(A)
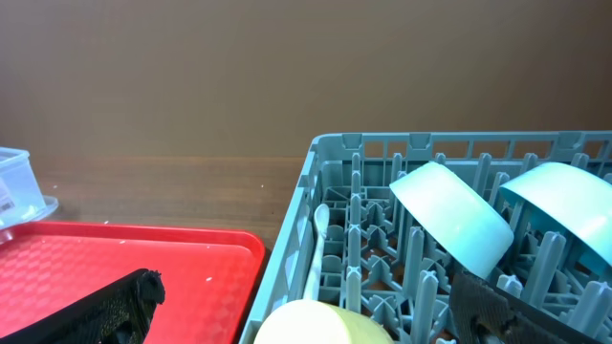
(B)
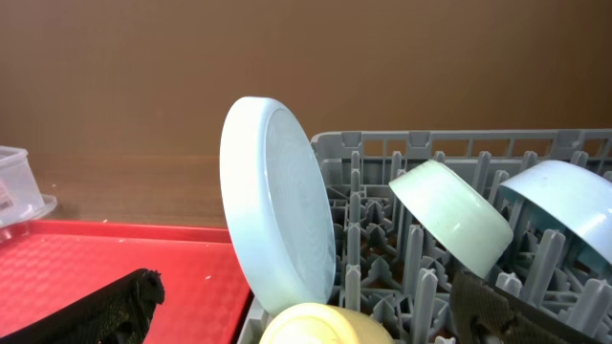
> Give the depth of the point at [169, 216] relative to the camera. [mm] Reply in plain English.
The photo places the point at [169, 216] at a depth of 474 millimeters.
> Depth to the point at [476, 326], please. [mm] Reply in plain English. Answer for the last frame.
From the lens, the point at [476, 326] is about 82 millimeters away.
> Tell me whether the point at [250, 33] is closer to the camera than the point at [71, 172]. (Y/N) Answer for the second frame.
Y
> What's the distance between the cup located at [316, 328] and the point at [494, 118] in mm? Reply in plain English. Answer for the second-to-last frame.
Taking depth into account, the cup located at [316, 328] and the point at [494, 118] are 544 millimeters apart.
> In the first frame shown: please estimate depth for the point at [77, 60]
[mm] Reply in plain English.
The range from the camera to the point at [77, 60] is 633 millimeters.
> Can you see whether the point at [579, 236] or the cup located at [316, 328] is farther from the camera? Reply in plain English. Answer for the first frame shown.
Measured from the camera, the farther of the point at [579, 236] and the cup located at [316, 328] is the point at [579, 236].
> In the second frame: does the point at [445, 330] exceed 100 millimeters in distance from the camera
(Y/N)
Y
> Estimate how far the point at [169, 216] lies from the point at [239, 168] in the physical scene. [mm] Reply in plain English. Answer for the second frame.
The segment joining the point at [239, 168] and the point at [169, 216] has a length of 346 millimeters.
